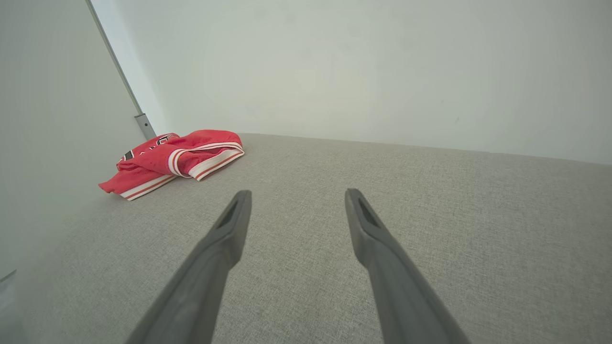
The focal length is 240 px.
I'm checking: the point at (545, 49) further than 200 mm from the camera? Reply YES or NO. YES
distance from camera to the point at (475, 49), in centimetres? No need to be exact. The depth is 41 cm.
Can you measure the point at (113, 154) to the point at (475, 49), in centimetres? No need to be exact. I'd say 121 cm.
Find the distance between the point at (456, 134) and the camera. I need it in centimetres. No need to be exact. Close to 49 cm.
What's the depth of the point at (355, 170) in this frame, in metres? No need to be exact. I'd say 0.33 m.
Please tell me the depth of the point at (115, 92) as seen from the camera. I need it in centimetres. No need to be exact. It's roughly 91 cm from the lens.
